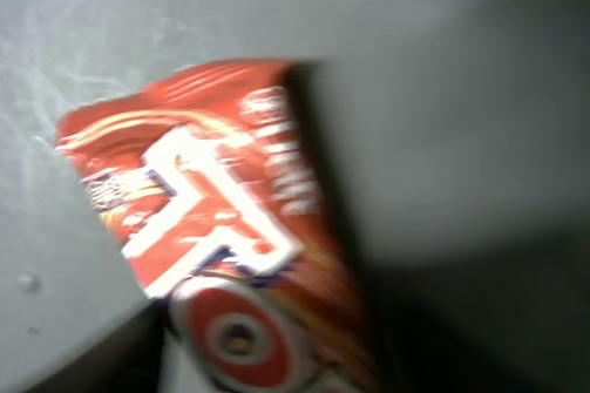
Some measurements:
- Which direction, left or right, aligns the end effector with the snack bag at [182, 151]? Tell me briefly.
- To center on the snack bag at [182, 151], the arm must translate left.
